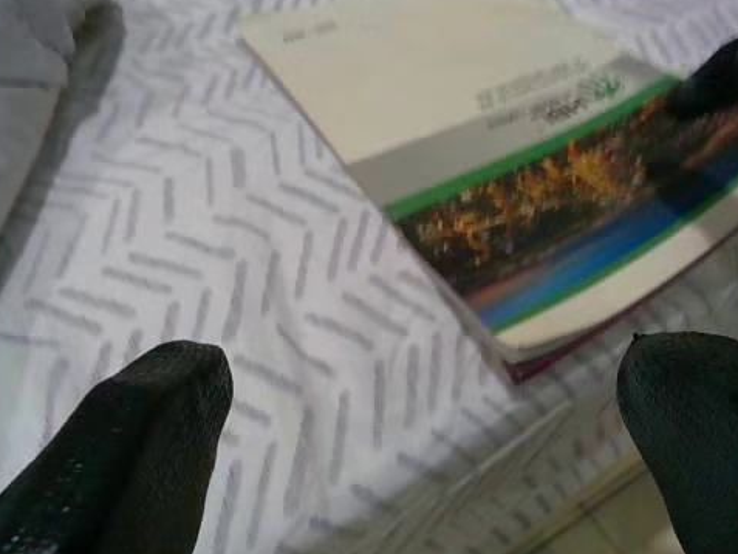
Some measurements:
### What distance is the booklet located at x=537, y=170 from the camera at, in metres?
0.324

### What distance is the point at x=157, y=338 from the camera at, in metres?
0.256

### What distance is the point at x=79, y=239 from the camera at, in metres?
0.284

